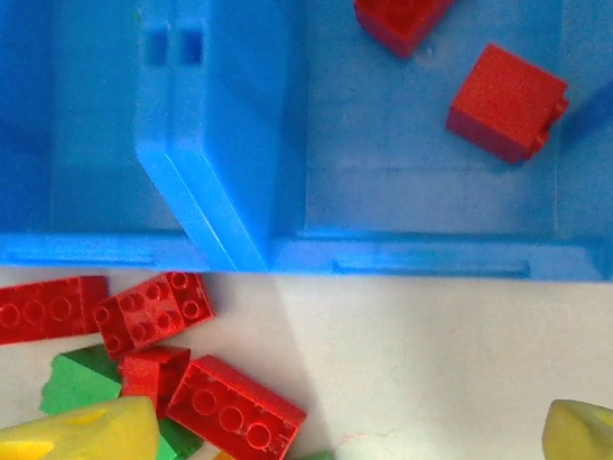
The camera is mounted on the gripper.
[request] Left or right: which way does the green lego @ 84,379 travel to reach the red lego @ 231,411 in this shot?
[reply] right
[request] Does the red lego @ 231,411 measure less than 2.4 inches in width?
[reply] yes
